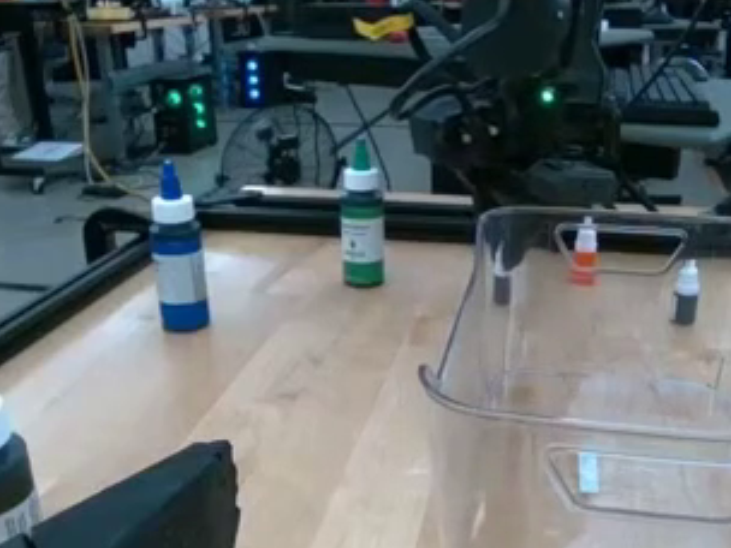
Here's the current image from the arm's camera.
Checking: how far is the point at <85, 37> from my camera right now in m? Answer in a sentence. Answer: The camera's distance to the point at <85, 37> comes out to 3.96m.
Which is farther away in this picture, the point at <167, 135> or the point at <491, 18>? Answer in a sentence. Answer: Of the point at <167, 135> and the point at <491, 18>, the one sitting further away is the point at <167, 135>.
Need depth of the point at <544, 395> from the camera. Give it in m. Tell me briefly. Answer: Measured from the camera, the point at <544, 395> is 0.46m away.
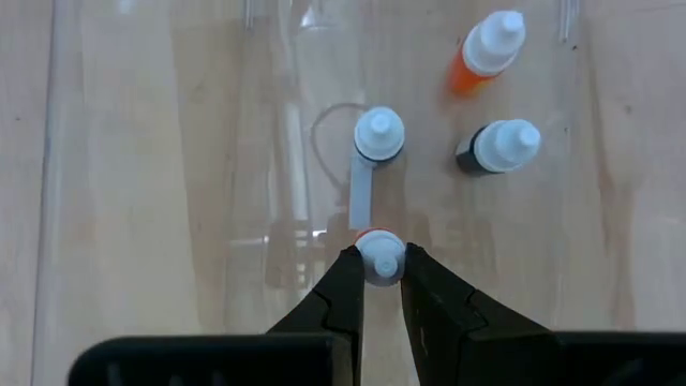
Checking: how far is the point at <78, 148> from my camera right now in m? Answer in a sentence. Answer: The camera's distance to the point at <78, 148> comes out to 0.15m.
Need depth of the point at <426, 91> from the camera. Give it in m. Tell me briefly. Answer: Measured from the camera, the point at <426, 91> is 0.14m away.
